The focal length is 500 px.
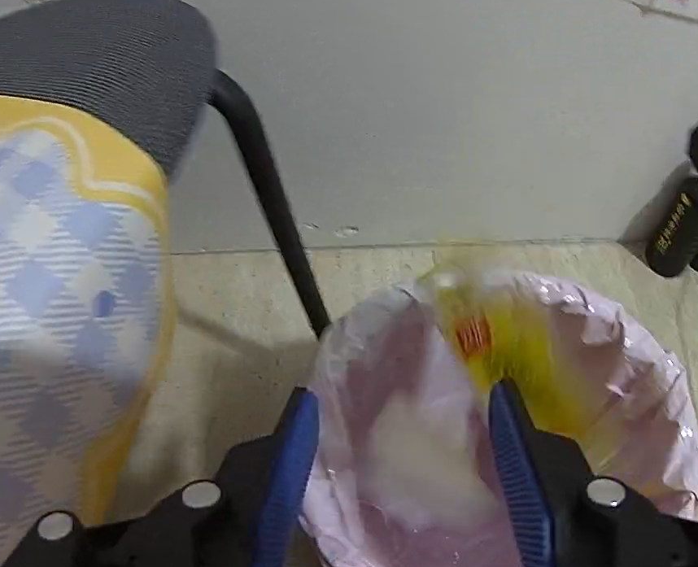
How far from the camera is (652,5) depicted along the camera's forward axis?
0.418 m

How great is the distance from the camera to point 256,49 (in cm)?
48.3

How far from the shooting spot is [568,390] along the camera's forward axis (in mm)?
369

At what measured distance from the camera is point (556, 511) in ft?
0.236

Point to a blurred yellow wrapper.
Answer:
[486,349]

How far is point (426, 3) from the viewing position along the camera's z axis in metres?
0.444

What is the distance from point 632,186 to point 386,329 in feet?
1.692

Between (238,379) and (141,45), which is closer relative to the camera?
(141,45)

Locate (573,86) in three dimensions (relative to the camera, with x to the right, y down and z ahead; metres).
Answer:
(0.260, -0.233, 0.514)

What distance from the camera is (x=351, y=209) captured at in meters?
0.676

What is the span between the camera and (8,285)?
5.26 inches

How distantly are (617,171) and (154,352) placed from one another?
0.650m

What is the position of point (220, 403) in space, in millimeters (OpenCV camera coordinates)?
(-165, 150, 609)

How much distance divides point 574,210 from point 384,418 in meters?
0.479

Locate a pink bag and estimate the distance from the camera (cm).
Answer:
(648, 381), 30.8 cm

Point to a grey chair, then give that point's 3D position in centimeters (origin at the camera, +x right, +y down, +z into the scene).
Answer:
(79, 56), at (-13.7, -11.1, 20.5)

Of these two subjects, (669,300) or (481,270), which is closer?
(481,270)

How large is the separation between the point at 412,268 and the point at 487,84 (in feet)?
0.966

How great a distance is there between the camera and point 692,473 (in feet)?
0.839

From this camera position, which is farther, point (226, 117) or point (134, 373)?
point (226, 117)
